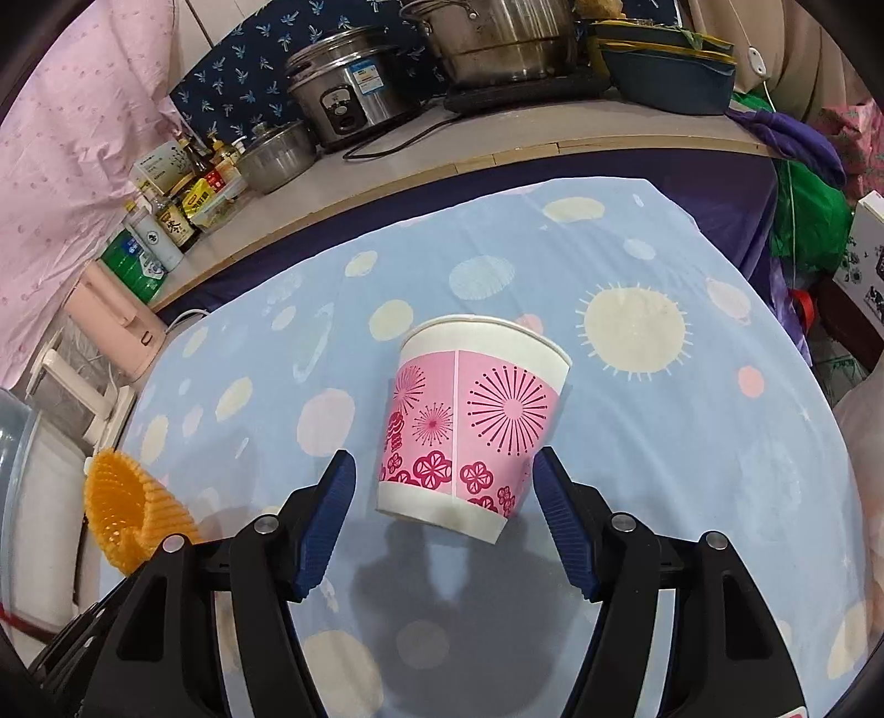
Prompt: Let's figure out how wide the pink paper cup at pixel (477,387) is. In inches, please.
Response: 2.6 in.

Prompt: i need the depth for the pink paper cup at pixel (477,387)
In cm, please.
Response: 13.0 cm.

